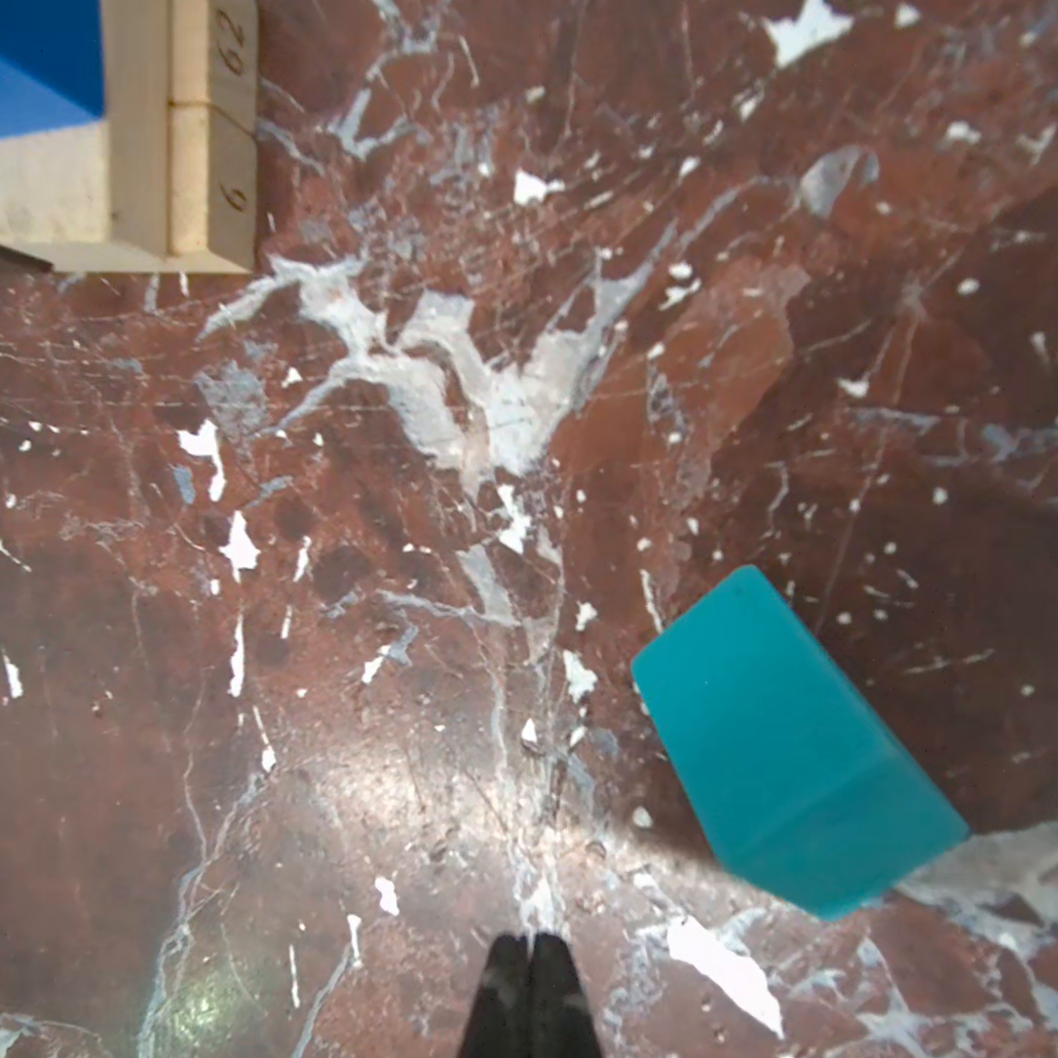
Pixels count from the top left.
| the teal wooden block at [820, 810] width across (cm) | 3.0 |
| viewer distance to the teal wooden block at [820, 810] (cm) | 9.5 |
